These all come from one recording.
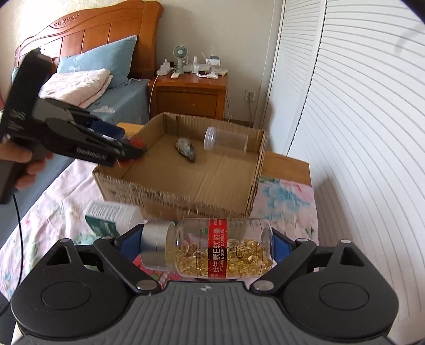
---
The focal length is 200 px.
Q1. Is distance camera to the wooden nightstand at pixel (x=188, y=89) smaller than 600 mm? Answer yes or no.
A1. No

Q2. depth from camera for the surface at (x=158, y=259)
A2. It's 112 mm away.

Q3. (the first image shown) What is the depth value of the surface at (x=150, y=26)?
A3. Depth: 989 mm.

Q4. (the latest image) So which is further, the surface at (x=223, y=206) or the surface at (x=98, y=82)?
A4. Probably the surface at (x=98, y=82).

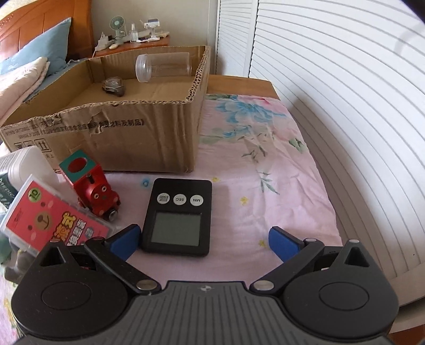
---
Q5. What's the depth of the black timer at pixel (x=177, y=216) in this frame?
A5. It's roughly 154 mm from the lens.

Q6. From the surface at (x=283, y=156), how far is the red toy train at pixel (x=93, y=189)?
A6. approx 187 mm

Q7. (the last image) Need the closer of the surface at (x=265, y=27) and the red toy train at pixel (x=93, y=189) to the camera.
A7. Looks like the red toy train at pixel (x=93, y=189).

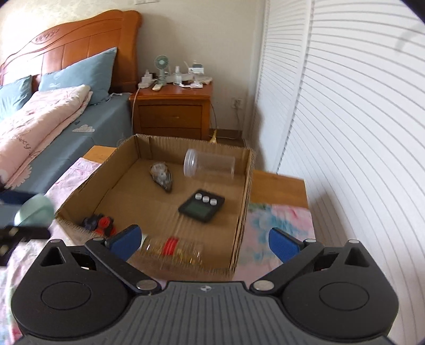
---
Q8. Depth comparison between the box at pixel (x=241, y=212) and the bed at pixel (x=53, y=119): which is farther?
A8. The more distant is the bed.

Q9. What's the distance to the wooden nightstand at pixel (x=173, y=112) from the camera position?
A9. Looks like 1083 mm.

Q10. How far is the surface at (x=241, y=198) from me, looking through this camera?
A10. 342 mm from the camera.

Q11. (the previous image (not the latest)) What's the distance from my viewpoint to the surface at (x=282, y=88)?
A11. Somewhere near 456 mm.

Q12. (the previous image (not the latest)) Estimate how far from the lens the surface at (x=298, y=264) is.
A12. Around 66 mm.

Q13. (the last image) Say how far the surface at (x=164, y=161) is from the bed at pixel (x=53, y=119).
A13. Close to 743 mm.

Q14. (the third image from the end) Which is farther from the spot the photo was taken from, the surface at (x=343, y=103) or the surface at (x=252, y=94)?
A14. I think the surface at (x=252, y=94).

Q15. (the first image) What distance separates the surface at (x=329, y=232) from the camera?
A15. The camera is 433 mm from the surface at (x=329, y=232).

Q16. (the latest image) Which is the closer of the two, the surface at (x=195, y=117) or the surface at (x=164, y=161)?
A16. It looks like the surface at (x=164, y=161) is nearer.

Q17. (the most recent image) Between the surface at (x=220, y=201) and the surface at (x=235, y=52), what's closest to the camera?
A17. Going with the surface at (x=220, y=201).

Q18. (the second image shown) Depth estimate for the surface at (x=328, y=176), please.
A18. Looks like 341 mm.

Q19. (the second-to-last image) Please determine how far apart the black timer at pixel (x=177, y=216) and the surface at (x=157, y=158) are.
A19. Just about 54 mm.

